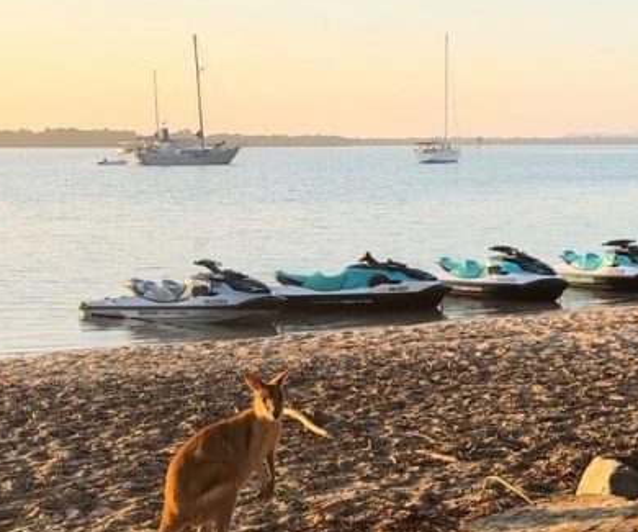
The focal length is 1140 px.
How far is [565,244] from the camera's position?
5060cm

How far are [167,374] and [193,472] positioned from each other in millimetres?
7840

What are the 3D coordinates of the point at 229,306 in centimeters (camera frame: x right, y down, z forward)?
(-194, 89, 2468)

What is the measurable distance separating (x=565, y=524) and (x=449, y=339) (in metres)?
12.4

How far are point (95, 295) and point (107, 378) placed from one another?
60.8 feet

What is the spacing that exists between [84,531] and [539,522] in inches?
110

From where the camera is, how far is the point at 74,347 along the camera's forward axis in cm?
2263

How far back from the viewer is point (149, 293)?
25.8 meters

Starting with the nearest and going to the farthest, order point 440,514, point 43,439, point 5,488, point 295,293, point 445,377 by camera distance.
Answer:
point 440,514
point 5,488
point 43,439
point 445,377
point 295,293

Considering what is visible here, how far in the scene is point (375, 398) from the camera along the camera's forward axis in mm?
11190

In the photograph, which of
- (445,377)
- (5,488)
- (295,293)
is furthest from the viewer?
(295,293)

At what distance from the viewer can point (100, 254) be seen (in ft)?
146

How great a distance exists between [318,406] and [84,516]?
13.0 ft

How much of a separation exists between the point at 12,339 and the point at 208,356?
28.5ft

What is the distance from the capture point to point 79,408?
11.3 meters

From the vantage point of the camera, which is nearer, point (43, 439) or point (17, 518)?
point (17, 518)

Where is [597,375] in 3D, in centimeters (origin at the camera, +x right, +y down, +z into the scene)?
(297, 117, 1227)

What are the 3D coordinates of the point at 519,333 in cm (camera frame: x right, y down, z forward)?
(334, 112, 1916)

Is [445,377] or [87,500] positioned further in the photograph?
[445,377]

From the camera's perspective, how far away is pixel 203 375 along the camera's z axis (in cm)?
1348

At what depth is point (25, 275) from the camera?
1428 inches

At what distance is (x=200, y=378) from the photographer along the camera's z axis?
43.2 feet

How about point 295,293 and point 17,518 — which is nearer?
point 17,518
